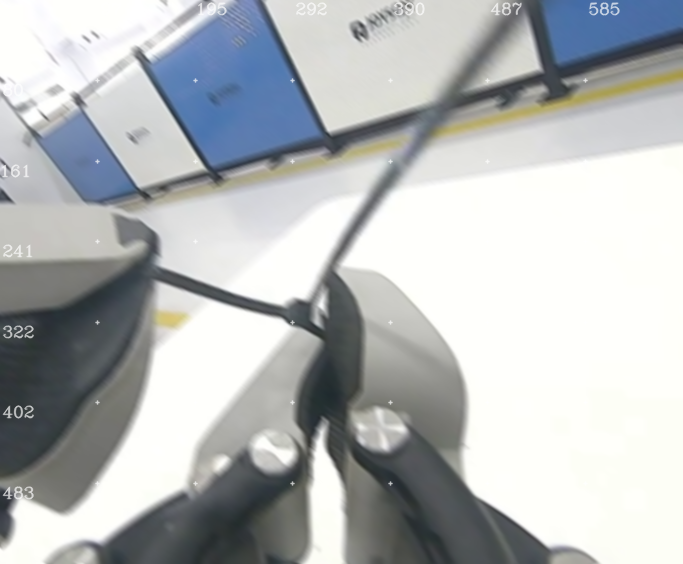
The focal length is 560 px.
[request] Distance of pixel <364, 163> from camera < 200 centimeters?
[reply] No
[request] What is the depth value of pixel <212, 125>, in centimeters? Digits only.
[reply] 389
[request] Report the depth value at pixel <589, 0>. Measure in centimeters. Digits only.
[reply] 214
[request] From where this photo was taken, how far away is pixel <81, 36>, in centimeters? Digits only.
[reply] 653
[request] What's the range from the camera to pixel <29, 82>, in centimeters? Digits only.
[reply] 638
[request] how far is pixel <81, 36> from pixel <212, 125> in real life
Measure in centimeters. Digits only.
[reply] 390
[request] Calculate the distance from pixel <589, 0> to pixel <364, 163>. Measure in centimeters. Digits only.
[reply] 121
